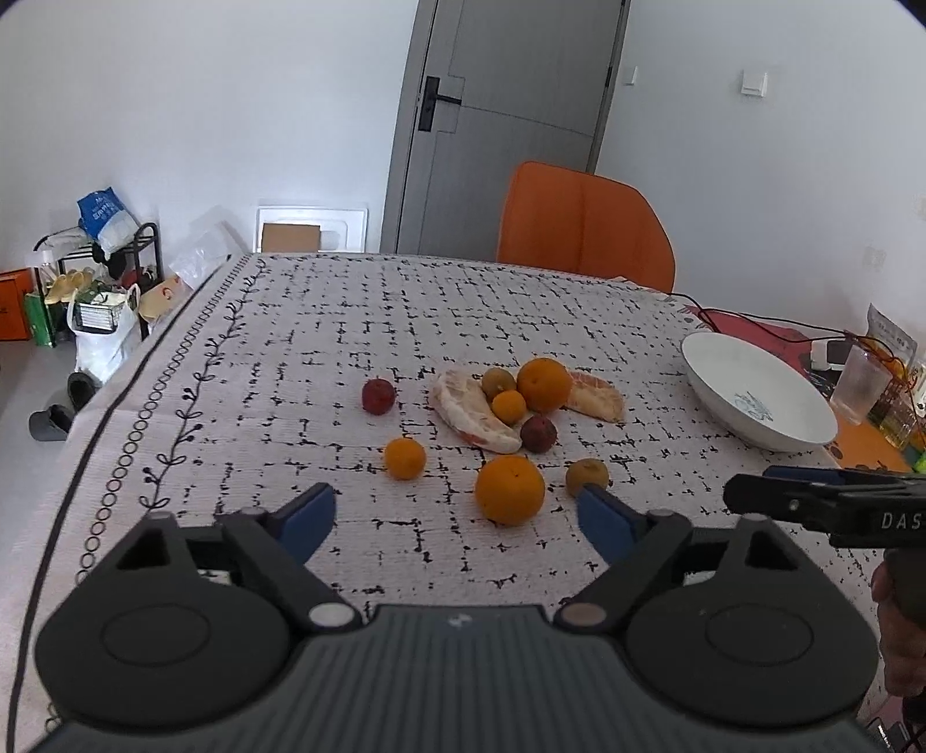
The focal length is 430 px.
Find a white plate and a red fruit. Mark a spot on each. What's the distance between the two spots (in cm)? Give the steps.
White plate: at (750, 390), depth ≈ 41.9 cm
Red fruit: at (377, 395), depth ≈ 29.0 cm
Gap across the image ≈ 39.5 cm
Depth gap = 41.9 - 29.0 = 12.9 cm
Distance = √(gap across the image² + depth gap²) = √(39.5² + 12.9²) = 41.6 cm
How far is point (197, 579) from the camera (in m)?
0.06
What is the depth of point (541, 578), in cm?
20.6
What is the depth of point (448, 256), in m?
1.80
